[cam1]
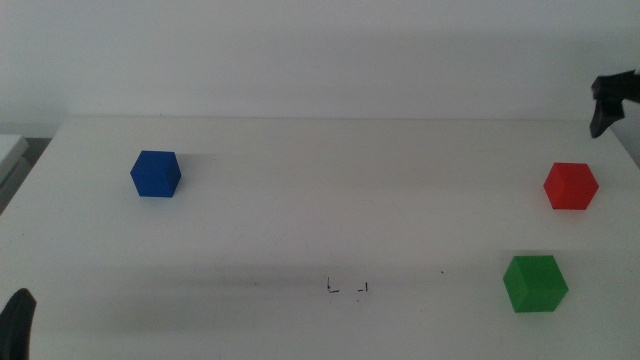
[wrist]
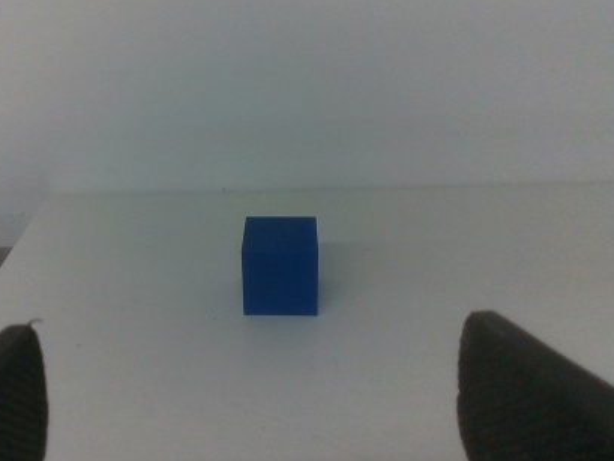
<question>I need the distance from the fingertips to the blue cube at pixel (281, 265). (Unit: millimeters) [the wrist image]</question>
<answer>roughly 318 millimeters</answer>
